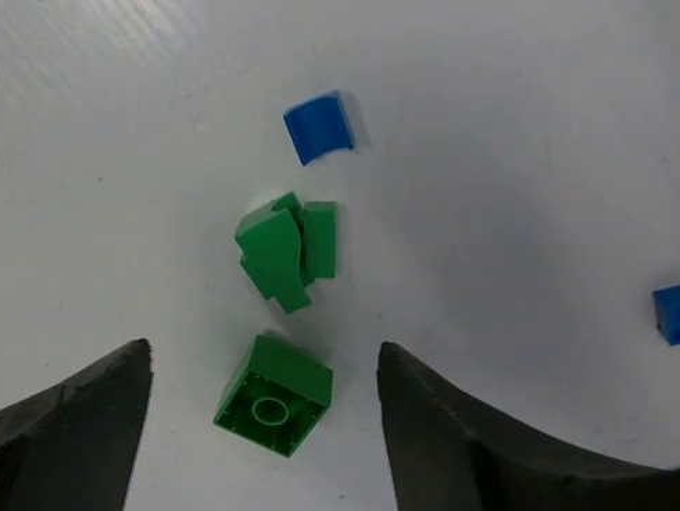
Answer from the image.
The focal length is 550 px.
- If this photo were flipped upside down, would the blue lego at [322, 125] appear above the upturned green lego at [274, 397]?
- No
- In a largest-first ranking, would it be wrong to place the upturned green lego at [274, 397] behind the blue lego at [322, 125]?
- Yes
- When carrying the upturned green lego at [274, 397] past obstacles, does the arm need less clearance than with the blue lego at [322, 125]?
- No
